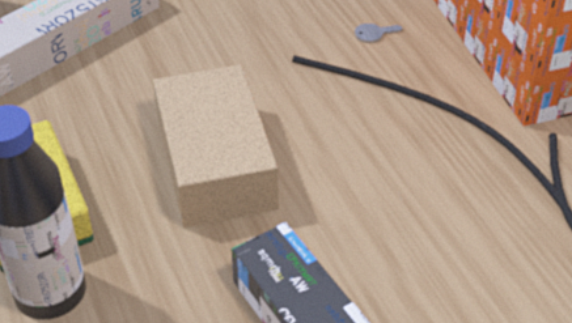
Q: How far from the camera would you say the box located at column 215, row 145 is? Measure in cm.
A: 69.6
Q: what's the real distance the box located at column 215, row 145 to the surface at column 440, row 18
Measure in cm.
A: 28.7
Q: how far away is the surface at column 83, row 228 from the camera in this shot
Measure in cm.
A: 67.8
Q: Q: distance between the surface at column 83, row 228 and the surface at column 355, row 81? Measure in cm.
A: 26.7
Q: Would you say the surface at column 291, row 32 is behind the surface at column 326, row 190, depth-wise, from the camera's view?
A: Yes
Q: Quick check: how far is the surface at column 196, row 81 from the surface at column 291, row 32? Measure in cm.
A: 14.7
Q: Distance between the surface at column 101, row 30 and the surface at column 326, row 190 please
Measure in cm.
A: 26.5
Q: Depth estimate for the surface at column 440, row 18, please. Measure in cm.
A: 87.4
